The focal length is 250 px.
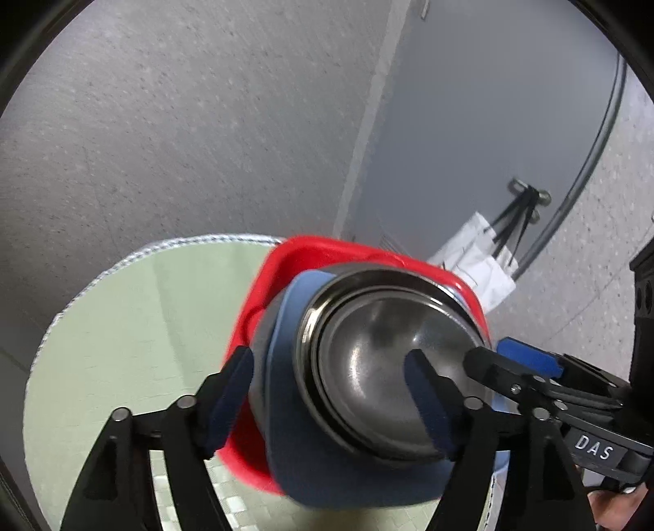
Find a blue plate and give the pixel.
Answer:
[294, 457]

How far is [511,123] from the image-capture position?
457 mm

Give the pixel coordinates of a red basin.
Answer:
(261, 294)

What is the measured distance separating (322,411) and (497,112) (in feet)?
2.73

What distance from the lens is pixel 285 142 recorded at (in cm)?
64.5

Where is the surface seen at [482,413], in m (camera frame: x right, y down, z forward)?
(0.049, 0.041, 0.061)

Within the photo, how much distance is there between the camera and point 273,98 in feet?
1.69

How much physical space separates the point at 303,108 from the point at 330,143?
0.17 m

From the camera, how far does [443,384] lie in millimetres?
82

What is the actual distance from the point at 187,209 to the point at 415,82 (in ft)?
2.83

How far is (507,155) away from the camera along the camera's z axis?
52.0cm

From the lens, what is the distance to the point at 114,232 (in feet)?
1.69

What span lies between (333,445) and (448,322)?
103 mm

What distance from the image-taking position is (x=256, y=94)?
1.582 ft

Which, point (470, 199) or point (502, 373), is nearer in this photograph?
point (502, 373)

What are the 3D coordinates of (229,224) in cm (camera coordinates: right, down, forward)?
(-31.9, -19.8, 76.4)

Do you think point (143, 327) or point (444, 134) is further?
point (444, 134)

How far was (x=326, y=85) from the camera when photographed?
1.796 ft

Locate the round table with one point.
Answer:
(122, 334)

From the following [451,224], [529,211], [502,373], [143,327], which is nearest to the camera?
[502,373]
